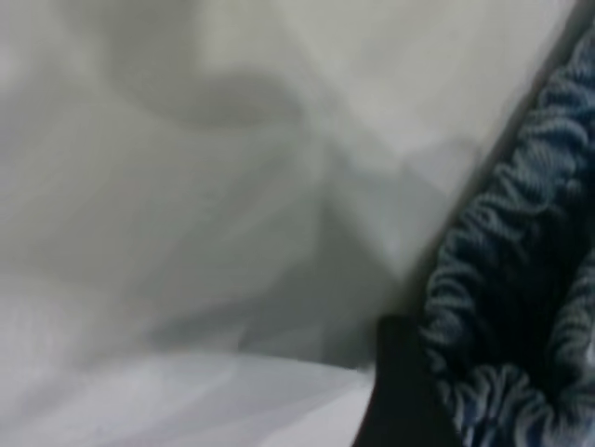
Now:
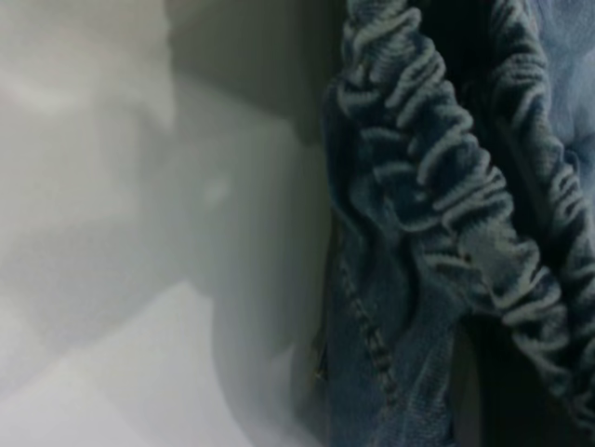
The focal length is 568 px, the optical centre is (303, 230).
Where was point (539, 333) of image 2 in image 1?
on the gripper
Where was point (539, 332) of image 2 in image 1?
on the gripper
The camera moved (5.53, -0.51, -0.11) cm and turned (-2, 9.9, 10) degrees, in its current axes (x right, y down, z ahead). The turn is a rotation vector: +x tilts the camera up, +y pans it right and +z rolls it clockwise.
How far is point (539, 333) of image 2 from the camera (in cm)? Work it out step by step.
Same point in image 1: it moves with the camera, so can't triangulate
Estimated depth ≈ 11.1 cm
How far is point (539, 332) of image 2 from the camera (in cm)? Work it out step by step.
Same point in image 1: it moves with the camera, so can't triangulate
Estimated depth ≈ 11.2 cm
